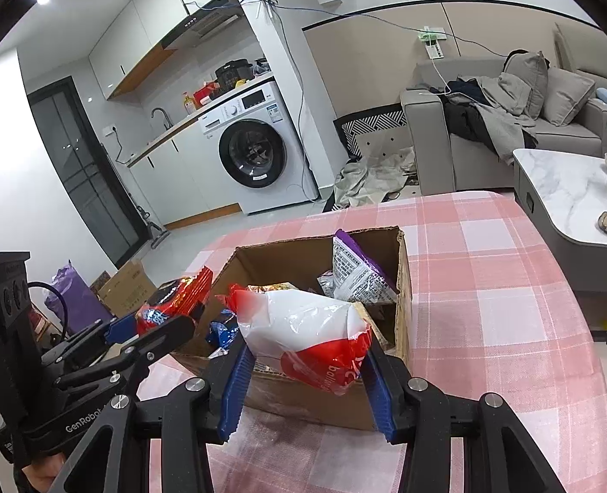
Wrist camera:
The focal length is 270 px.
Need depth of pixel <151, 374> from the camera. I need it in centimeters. 33.0cm.
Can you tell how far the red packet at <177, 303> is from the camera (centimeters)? 16.7cm.
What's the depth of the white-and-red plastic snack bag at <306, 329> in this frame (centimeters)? 9.1cm.
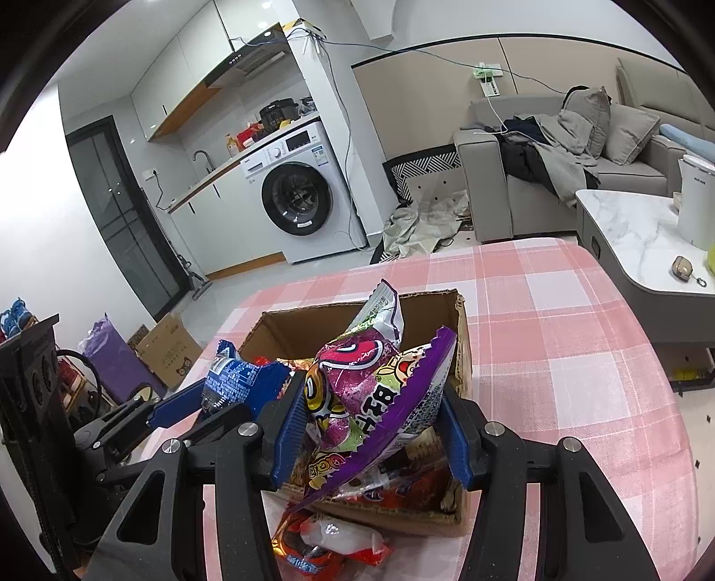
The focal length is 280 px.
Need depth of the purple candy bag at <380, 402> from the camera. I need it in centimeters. 8.9cm.
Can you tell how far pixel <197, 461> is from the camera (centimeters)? 6.2cm.
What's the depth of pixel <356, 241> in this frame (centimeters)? 171.4cm.
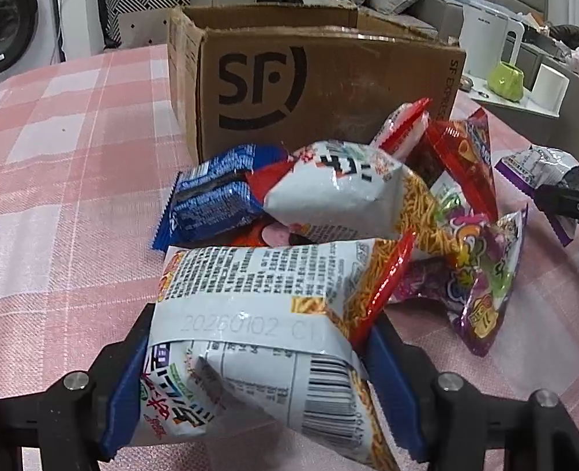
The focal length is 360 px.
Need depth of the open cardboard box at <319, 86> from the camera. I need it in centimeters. 21.3cm.
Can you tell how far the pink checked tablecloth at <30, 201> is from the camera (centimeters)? 22.0cm.
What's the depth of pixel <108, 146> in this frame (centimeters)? 28.0cm.
